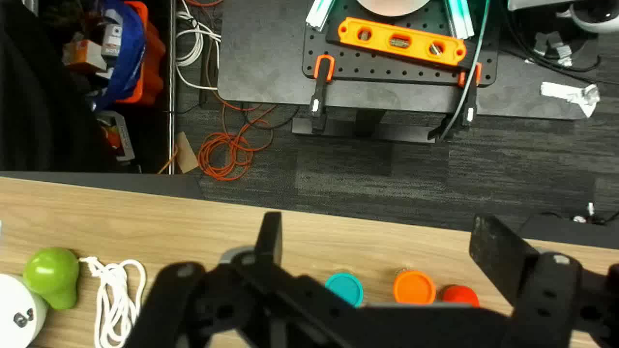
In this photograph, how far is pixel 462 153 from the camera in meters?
1.532

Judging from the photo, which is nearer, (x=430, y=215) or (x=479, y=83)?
(x=479, y=83)

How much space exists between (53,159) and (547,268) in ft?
3.414

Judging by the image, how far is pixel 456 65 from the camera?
1.784 ft

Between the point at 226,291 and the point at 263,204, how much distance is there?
5.000 ft

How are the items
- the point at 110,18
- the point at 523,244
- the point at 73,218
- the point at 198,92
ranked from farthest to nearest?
the point at 198,92 > the point at 110,18 > the point at 73,218 > the point at 523,244

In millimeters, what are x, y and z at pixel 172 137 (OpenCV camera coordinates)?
(-617, -170, 1581)

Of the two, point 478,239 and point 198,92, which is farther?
point 198,92

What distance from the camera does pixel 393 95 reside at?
0.576 m

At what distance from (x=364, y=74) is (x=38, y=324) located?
24.35 inches

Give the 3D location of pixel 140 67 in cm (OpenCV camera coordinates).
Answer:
(-63.4, -40.4, 132.2)

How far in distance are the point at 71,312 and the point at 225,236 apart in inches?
10.94

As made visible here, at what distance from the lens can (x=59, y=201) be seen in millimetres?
550

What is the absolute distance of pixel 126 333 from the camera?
0.526 meters

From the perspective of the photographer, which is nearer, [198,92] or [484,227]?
[484,227]

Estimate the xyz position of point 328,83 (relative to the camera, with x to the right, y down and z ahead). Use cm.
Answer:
(2.9, -15.3, 58.7)

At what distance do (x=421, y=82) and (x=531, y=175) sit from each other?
1209mm

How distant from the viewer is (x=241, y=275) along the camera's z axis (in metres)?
0.108

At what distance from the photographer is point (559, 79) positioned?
549 mm

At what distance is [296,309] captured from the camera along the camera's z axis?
0.282ft

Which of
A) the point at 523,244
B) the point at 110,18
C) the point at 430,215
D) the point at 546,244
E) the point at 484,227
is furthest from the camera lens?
the point at 430,215

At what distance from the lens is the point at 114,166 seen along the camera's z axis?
45.68 inches

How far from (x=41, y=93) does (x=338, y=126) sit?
3.392 feet
